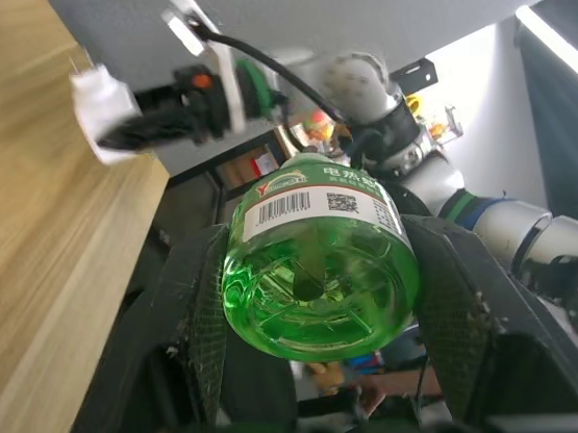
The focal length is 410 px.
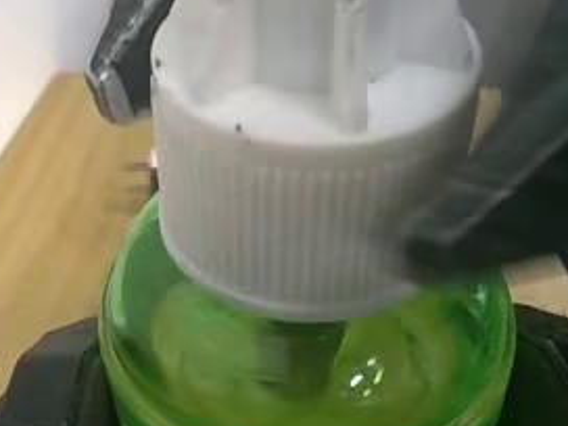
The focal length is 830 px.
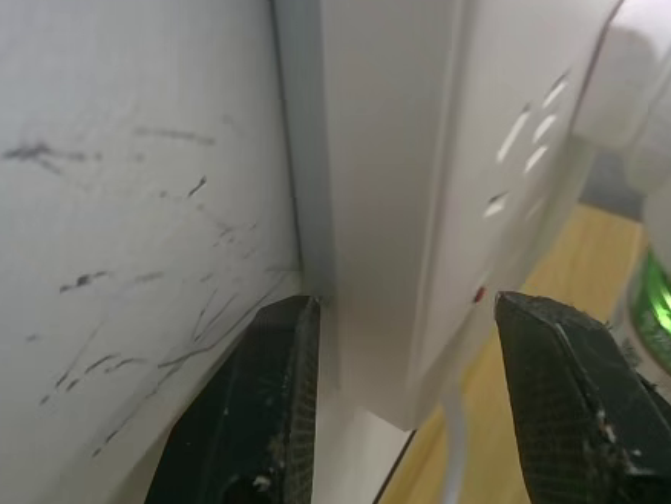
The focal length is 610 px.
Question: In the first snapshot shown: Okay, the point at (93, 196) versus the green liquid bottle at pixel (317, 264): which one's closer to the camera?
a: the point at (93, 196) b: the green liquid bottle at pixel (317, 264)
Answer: b

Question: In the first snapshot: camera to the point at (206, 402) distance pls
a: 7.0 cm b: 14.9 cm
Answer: a

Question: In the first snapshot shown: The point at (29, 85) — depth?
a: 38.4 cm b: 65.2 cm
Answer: a

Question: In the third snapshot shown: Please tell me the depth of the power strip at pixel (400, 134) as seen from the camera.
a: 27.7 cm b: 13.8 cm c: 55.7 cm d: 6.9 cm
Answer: d

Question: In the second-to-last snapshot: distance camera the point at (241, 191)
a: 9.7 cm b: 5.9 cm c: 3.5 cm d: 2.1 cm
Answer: b

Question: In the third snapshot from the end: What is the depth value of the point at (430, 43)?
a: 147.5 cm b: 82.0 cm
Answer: b

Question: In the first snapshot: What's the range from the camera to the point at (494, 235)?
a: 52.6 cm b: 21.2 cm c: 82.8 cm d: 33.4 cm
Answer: d

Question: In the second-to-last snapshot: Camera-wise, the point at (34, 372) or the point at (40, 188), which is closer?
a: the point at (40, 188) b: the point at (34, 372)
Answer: b

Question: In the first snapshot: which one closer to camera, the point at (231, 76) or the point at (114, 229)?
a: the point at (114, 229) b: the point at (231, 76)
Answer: b

